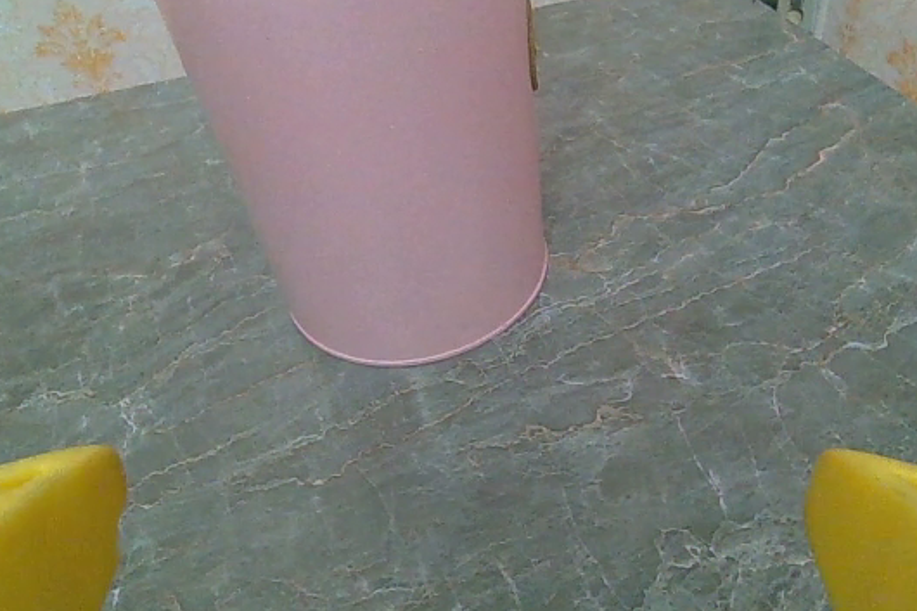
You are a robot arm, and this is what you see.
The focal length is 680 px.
### Would the pink cup located at (346, 96) remain out ahead of the end effector after it moves 6 centimetres forward? Yes or no?
Yes.

### Figure out whether the pink cup located at (346, 96) lies left or right of the hand. Tell me briefly.
Left, that's it.

